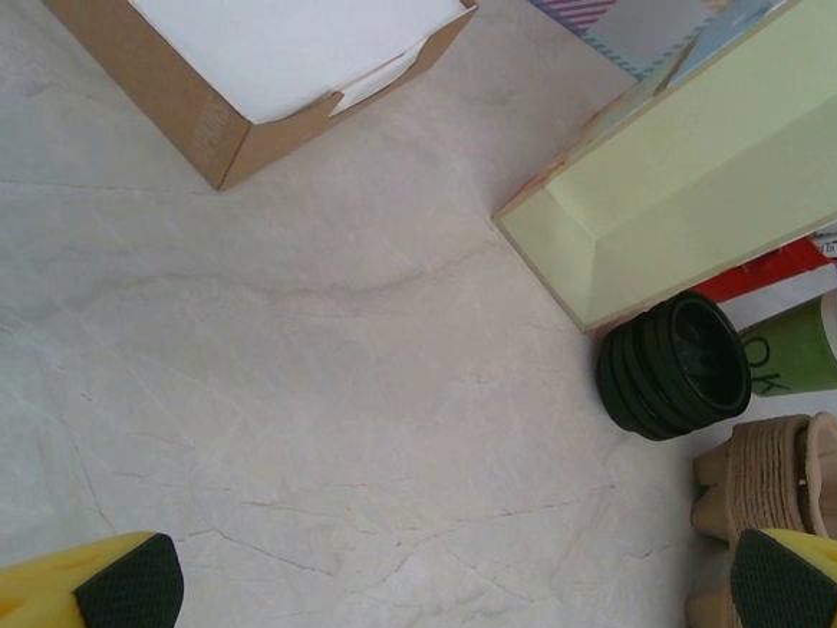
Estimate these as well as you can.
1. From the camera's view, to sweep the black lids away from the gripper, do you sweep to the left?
no
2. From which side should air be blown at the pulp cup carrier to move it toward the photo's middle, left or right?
right
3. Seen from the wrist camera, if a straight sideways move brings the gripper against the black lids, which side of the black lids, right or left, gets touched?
left
